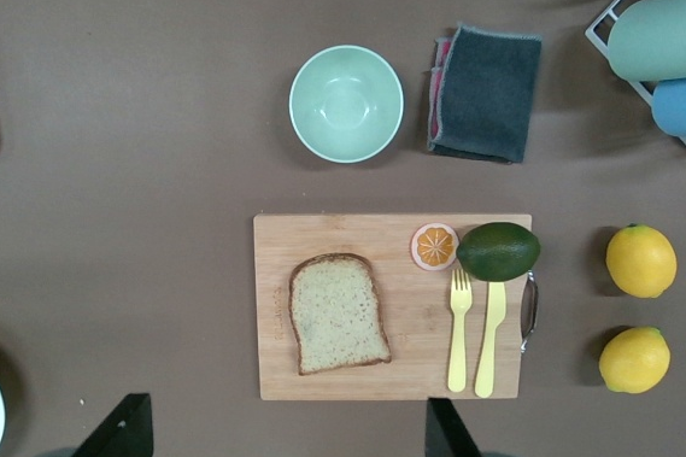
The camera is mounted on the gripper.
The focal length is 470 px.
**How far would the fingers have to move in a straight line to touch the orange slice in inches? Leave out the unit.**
16.3

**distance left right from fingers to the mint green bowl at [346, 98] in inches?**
1.6 right

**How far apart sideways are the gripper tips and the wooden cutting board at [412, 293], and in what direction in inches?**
4.8 right

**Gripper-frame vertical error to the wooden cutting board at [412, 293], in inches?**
2.1 down

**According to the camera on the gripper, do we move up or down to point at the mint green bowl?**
up

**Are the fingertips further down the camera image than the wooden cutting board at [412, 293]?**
yes

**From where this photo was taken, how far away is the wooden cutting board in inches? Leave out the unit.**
22.3

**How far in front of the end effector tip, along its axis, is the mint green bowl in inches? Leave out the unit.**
15.1

